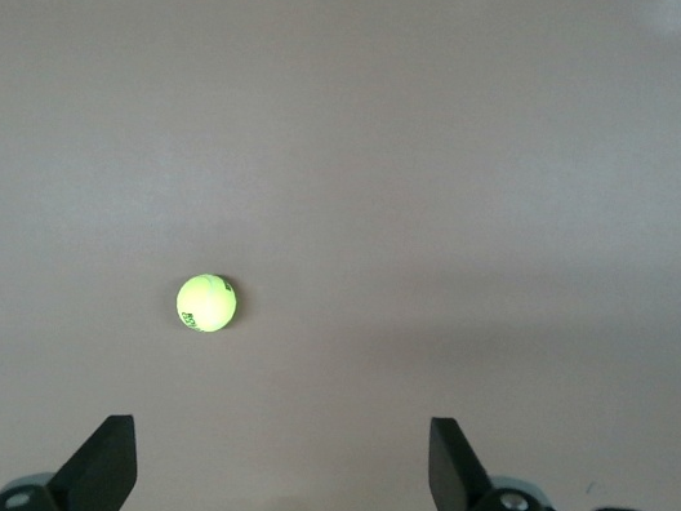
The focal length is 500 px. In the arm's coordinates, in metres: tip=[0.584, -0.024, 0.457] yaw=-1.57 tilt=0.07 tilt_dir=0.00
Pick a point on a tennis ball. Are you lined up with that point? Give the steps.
Tennis ball: at (208, 302)
Spot straight below the gripper: (306, 300)
Gap right in the image ≈ -0.110 m
Gap up in the image ≈ 0.005 m
Image right, in the arm's axes = (cos(yaw), sin(yaw)) = (cos(-1.57), sin(-1.57)) = (0.001, -1.000)
Image up, in the arm's axes = (-sin(yaw), cos(yaw)) = (1.000, 0.001)
Move = gap right * image right + gap up * image up = -0.110 * (0.001, -1.000) + 0.005 * (1.000, 0.001) = (0.005, 0.110) m
Goal = tip + move = (0.584, -0.024) + (0.005, 0.110) = (0.589, 0.086) m
Length of the move = sqrt(0.005^2 + 0.110^2) = 0.110 m
Lined up (within 0.02 m)? 0.110 >= 0.02, so no
